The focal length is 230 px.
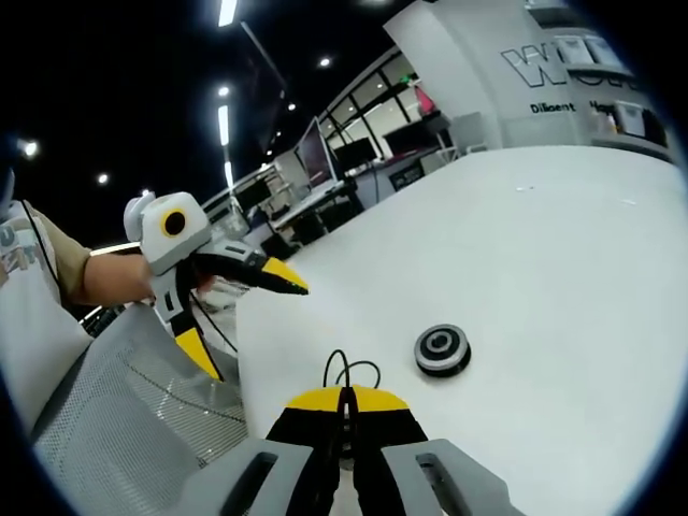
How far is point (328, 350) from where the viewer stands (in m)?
0.23

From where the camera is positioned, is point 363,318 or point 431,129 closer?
point 363,318

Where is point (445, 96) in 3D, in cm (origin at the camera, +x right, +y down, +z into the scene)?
(98.5, -176.1, 160.7)

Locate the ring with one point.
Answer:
(348, 370)

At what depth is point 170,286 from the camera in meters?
0.16

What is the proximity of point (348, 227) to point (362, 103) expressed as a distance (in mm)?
3732

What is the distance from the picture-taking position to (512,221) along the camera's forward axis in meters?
0.27

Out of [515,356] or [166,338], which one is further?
[166,338]

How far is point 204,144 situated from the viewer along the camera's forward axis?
2.60m

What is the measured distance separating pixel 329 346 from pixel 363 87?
13.368 ft

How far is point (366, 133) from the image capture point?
3518 millimetres

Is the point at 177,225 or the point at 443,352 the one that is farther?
the point at 177,225

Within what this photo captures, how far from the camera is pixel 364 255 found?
403 mm

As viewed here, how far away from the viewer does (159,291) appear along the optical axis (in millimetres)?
159

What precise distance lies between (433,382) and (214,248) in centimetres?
23.8

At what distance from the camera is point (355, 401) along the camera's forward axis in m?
0.09

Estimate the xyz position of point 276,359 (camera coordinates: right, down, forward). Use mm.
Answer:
(-88, 110, 261)

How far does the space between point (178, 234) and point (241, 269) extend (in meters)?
0.07
